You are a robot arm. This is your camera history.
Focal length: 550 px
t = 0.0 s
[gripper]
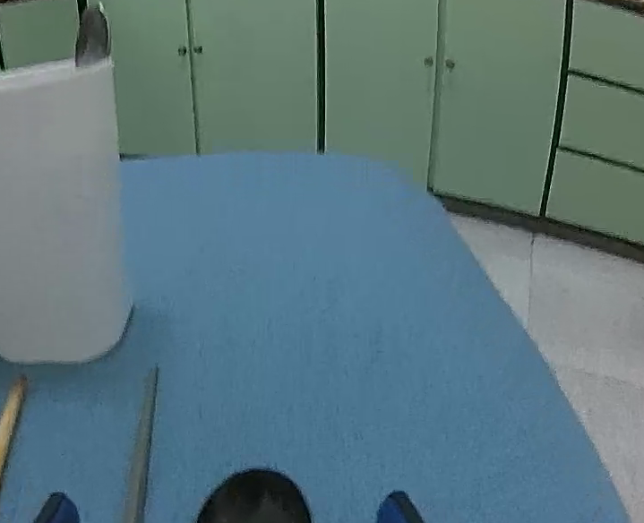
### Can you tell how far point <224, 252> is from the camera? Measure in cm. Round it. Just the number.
31

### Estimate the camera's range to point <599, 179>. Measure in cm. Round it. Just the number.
152

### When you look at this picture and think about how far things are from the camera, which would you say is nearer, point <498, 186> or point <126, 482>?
point <126, 482>

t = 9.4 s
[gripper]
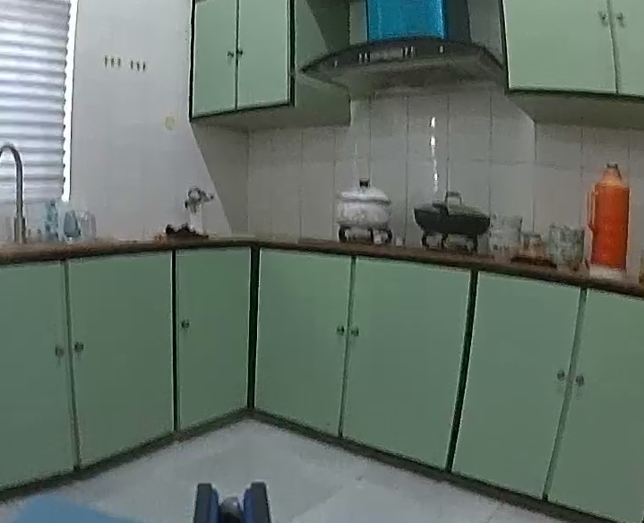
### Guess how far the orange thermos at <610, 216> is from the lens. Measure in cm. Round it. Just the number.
153

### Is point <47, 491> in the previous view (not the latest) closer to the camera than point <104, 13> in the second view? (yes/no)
Yes

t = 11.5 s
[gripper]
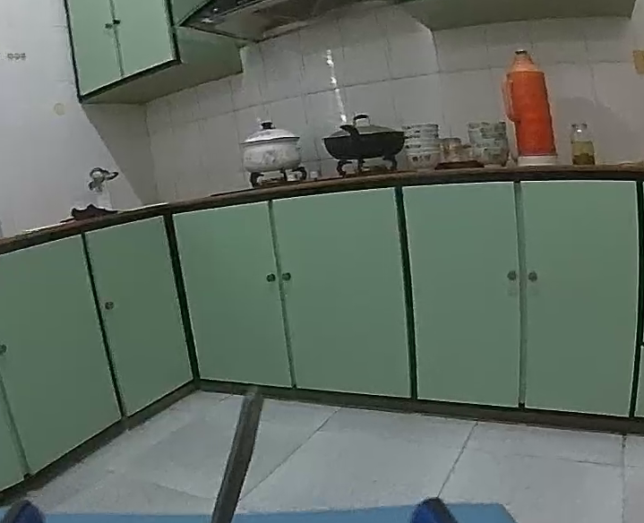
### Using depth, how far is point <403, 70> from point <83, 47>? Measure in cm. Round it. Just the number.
144

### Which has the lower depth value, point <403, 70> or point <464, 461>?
point <464, 461>

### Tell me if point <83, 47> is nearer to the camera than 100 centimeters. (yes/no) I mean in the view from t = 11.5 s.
No

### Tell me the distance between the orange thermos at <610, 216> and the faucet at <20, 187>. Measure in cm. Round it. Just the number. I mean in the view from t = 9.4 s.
200

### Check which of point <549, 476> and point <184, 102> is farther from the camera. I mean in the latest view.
point <184, 102>

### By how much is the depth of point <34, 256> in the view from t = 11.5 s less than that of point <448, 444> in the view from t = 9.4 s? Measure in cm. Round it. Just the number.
27

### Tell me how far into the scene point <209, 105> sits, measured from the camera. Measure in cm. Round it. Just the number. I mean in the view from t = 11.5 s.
258

